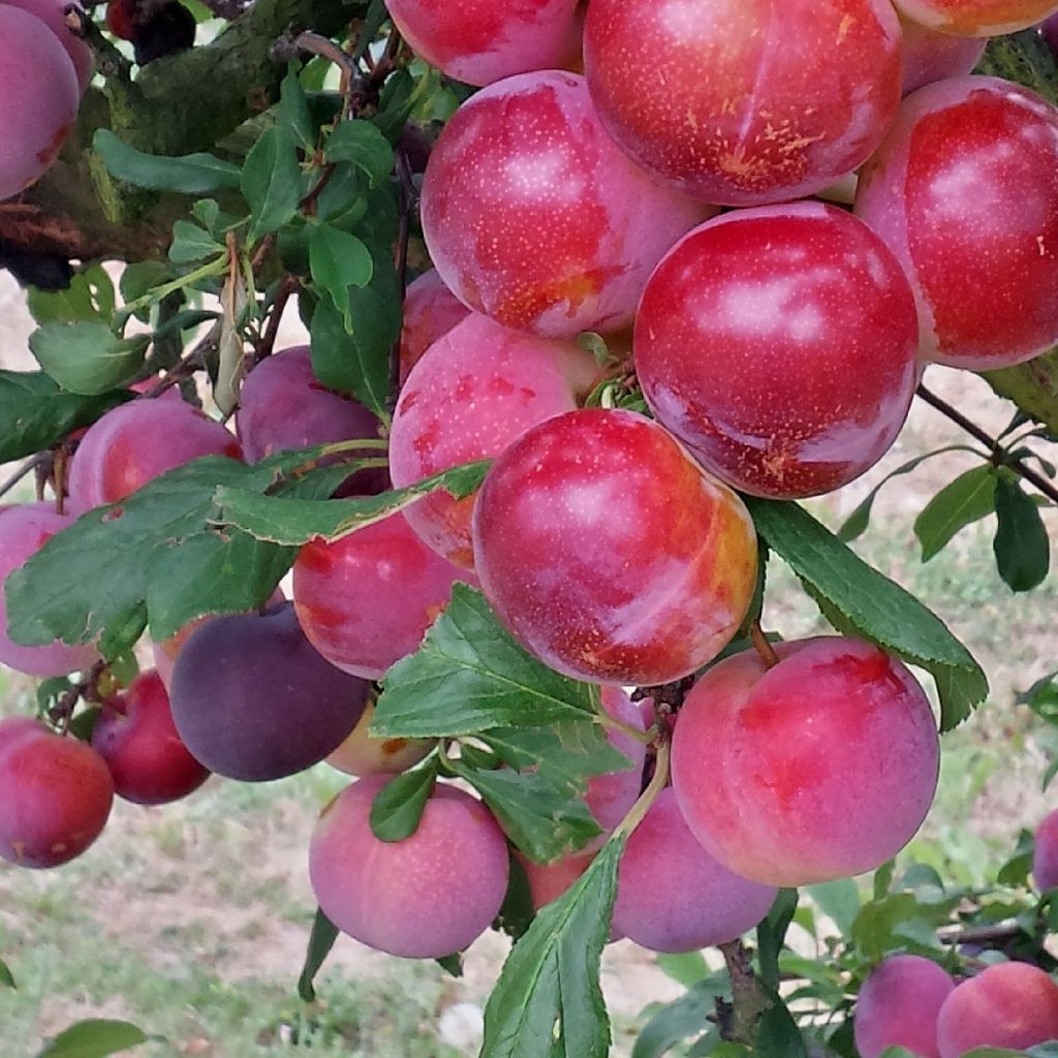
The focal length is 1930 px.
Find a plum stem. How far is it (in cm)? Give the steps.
Position in the image: (647, 794)
Endpoints: (623, 835), (668, 746)
Size in the image = √((668 − 623)² + (835 − 746)²) = 100 px
True size ≈ 1.8 cm
Distance from the camera = focal length × true size / size in the image = 1930 × 1.8 / 100 = 34.7 cm
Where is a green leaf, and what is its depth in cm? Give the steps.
Position in the image: (333, 511)
Endpoints: (220, 524), (480, 484)
Size in the image = √((480 − 220)² + (524 − 484)²) = 263 px
True size ≈ 4.1 cm
Distance from the camera = focal length × true size / size in the image = 1930 × 4.1 / 263 = 30.1 cm
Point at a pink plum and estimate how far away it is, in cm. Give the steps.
Position in the image: (781, 348)
Endpoints: (747, 211), (814, 494)
Size in the image = √((814 − 747)² + (494 − 211)²) = 291 px
True size ≈ 4.1 cm
Distance from the camera = focal length × true size / size in the image = 1930 × 4.1 / 291 = 27.2 cm
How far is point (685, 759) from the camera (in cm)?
32.4
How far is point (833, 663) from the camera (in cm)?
31.3
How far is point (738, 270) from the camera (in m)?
0.269
